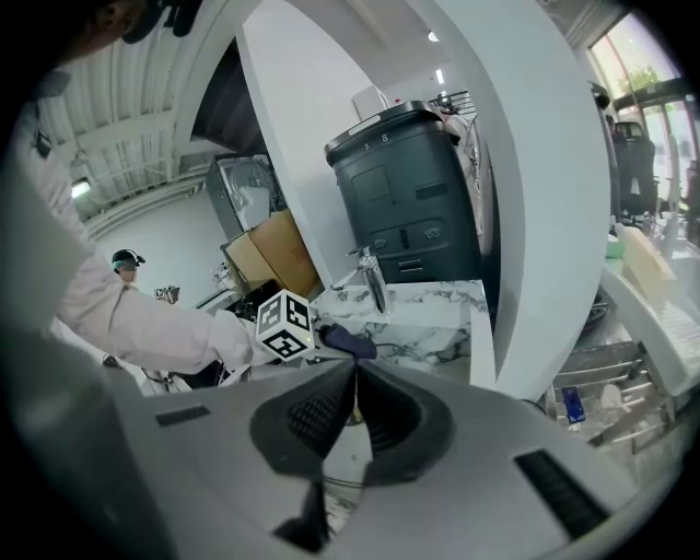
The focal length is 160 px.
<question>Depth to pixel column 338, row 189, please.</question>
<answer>About 921 millimeters</answer>
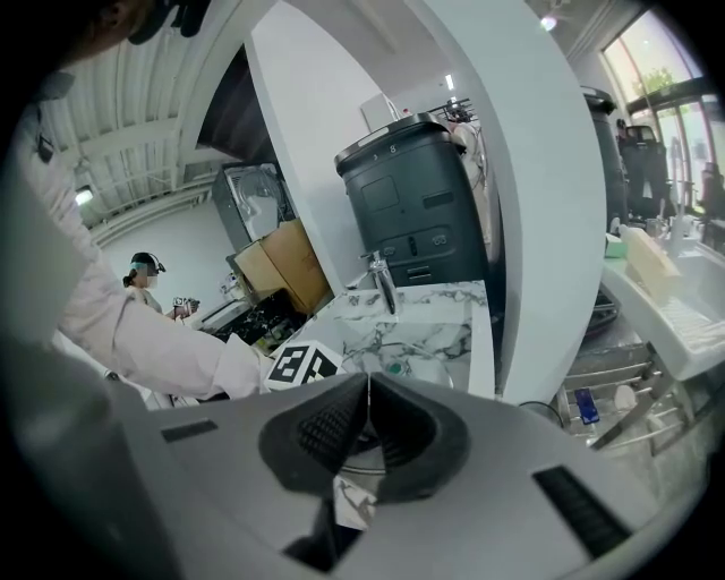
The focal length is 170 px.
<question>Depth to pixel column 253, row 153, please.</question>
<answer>About 1538 millimeters</answer>
